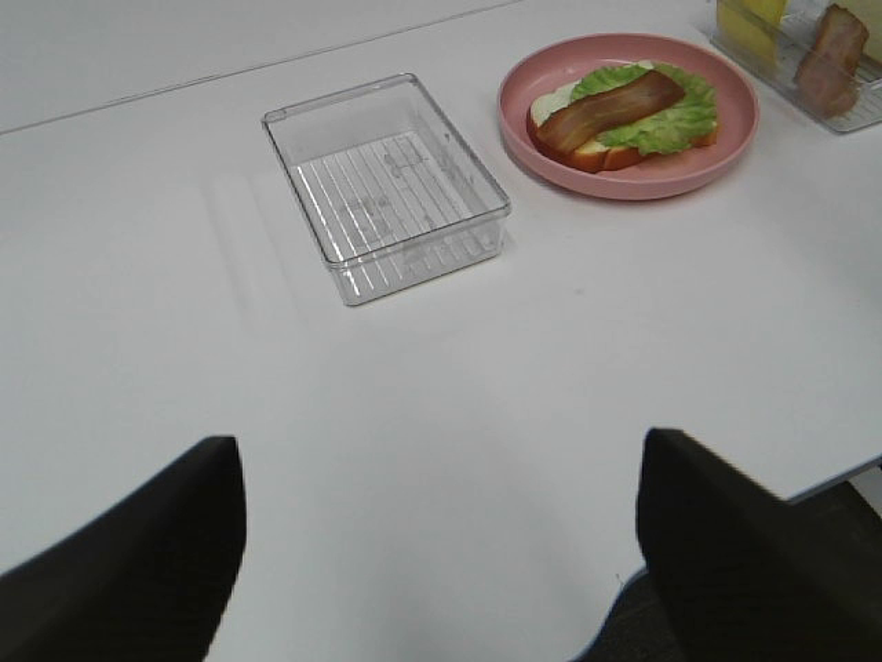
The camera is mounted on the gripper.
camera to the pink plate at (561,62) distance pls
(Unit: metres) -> The pink plate at (561,62) sits about 0.629 metres away.
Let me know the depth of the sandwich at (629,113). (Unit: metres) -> Somewhere near 0.546 metres.
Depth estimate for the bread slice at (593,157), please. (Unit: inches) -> That's 21.0 inches.
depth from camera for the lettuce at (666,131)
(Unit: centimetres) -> Around 53.9 centimetres.
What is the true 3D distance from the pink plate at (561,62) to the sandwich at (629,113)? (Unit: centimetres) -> roughly 11.5 centimetres
